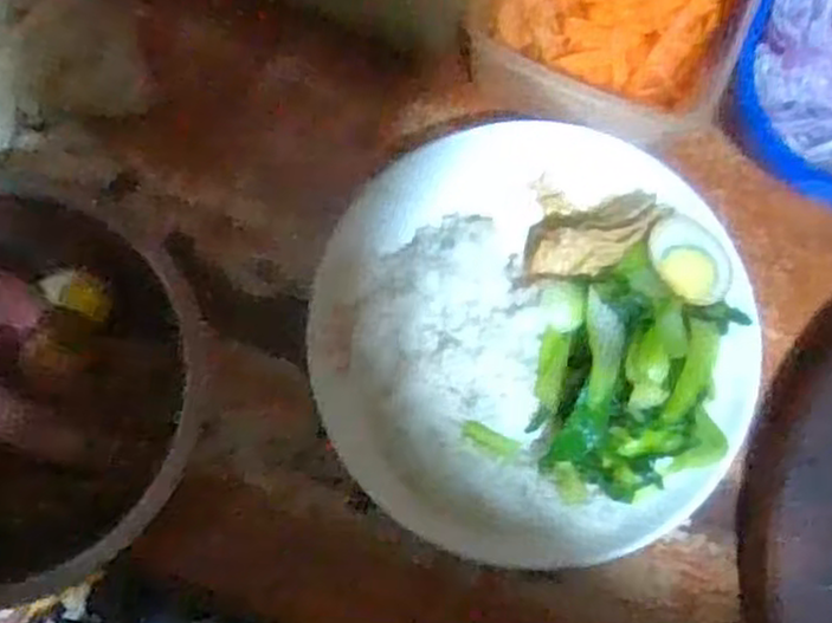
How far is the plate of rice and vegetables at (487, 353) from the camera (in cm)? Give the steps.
Opposite edges: (306, 342), (763, 342)
Actual span ≈ 25.4 cm
Span in pixels = 763 - 306 = 457 px
Focal length ≈ 910 px
Distance from the camera = focal length * actual span / span in pixels = 910 * 25.4 / 457 = 50.6 cm
